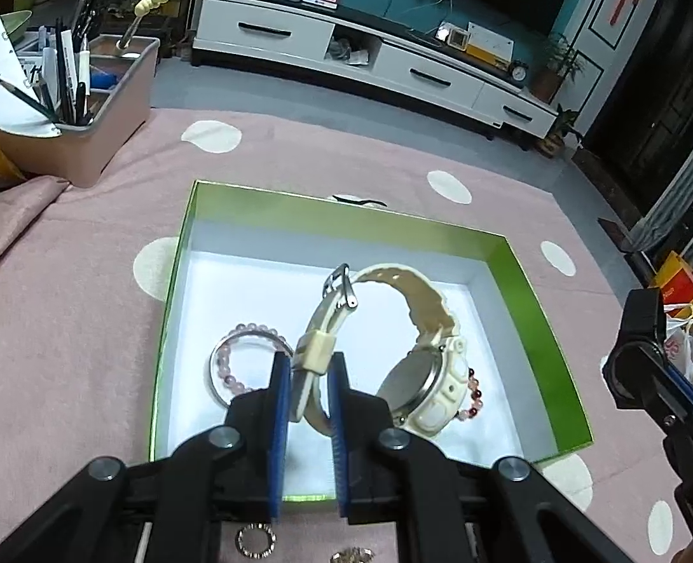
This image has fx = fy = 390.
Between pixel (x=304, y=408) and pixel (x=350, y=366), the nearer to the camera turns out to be pixel (x=304, y=408).
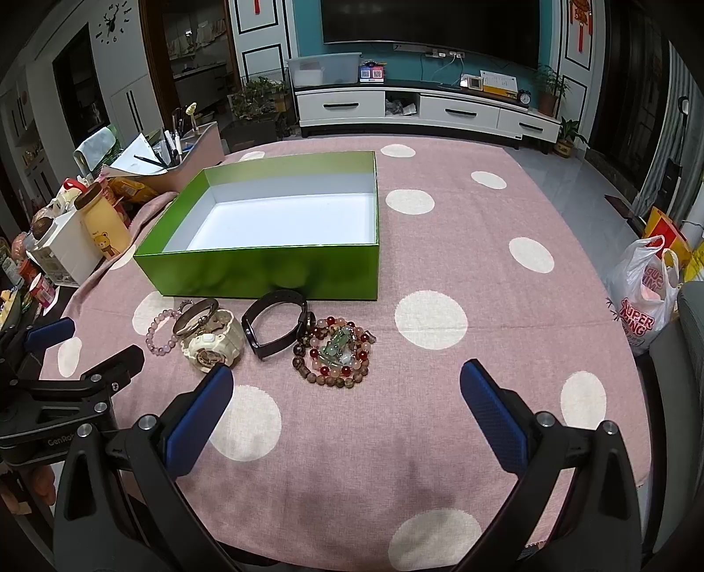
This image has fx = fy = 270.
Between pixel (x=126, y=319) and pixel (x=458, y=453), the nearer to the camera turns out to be pixel (x=458, y=453).
